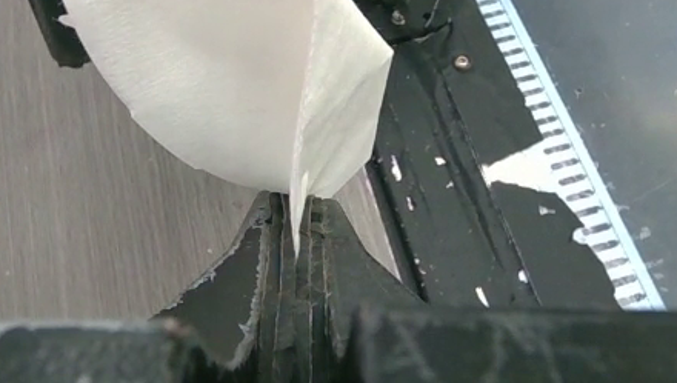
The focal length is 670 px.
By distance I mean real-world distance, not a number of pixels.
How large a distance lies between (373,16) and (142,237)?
0.216m

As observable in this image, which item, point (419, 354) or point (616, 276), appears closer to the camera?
point (419, 354)

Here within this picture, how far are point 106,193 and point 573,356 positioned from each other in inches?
16.85

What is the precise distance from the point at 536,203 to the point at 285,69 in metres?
0.331

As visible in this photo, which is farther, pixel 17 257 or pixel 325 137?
pixel 17 257

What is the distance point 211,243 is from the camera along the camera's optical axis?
1.366ft

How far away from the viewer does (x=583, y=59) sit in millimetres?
454

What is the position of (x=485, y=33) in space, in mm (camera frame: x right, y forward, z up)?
(102, 460, 111)

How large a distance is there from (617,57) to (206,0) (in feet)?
1.340

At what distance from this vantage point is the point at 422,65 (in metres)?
0.453

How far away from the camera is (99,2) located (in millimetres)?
111

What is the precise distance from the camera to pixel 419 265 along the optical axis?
0.407m

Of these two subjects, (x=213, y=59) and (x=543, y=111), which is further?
(x=543, y=111)

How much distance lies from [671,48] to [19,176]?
451 millimetres

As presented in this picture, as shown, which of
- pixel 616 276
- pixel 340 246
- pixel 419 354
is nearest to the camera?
pixel 419 354

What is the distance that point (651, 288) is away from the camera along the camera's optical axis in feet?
1.299

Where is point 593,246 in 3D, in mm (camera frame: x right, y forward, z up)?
(151, 405, -32)

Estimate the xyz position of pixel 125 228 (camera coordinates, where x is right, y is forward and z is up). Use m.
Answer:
(-0.136, 0.421, -0.023)

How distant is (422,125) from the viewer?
1.441ft

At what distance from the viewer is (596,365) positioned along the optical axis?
0.111 ft

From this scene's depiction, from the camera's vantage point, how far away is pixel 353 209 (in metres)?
0.420

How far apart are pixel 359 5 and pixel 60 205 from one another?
0.798 ft

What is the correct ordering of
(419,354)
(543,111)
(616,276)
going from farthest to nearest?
(543,111) > (616,276) > (419,354)
